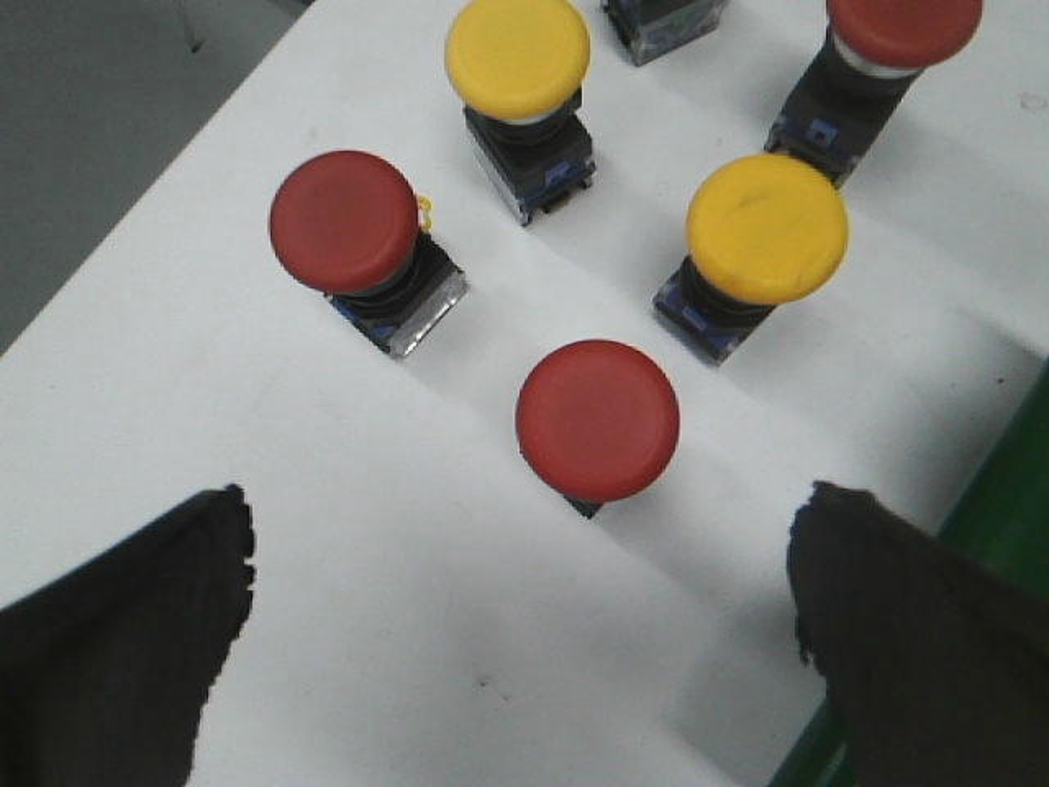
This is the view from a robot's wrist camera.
In reality, the red button at (599, 418) is 38 mm wide.
The z-distance from the camera to the red button at (599, 418) is 186 mm.
